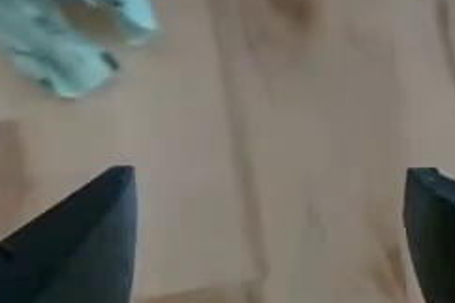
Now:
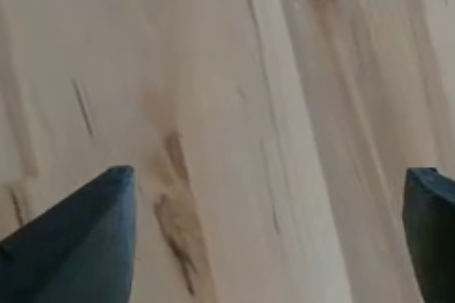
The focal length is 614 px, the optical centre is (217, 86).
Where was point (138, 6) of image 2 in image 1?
[363, 124]
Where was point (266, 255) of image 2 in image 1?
out of view
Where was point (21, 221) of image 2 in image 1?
out of view
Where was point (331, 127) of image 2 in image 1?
out of view
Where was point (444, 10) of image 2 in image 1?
out of view
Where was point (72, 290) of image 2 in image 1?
on the gripper
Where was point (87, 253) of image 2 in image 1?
on the gripper
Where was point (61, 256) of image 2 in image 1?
on the gripper
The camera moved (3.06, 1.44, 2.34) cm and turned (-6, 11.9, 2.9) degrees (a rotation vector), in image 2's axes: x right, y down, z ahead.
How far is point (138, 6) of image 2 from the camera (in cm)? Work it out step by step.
In image 1: (363, 124)
Lens distortion: small
With the camera's turn undone = (363, 124) rotated by (6, -11.9, -2.9) degrees = (233, 55)
Shift in x = 233 - 138 = 95 px
Pixels from centre = 233 - 217 = 16 px
Depth = (focal length * move right - pixels from centre * move ahead) / shift = (614 * 3.06 - 16 * 2.34) / 95 = (1878.84 - 37.44) / 95 = 1841.4 / 95 = 19.4 cm
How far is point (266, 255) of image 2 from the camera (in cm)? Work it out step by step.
In image 1: out of view, so can't triangulate
Estimated depth ~ 19.2 cm
